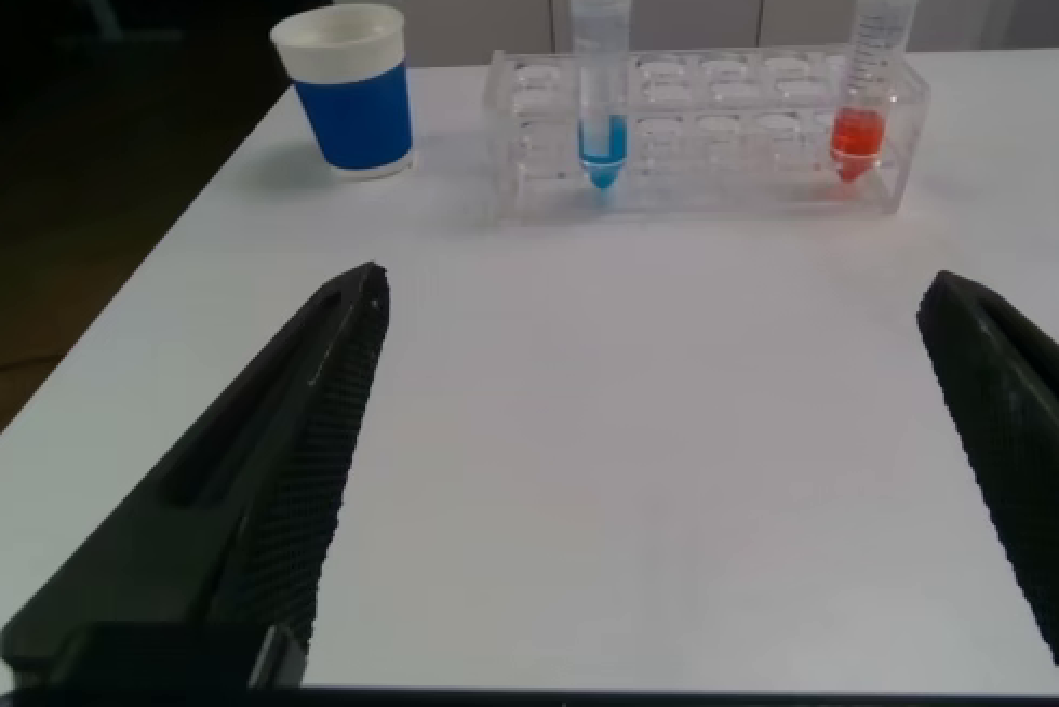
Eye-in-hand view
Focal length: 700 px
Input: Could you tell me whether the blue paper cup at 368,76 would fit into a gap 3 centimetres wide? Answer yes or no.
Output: No
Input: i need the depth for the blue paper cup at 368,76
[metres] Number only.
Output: 0.413
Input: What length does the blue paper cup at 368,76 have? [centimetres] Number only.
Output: 10.9
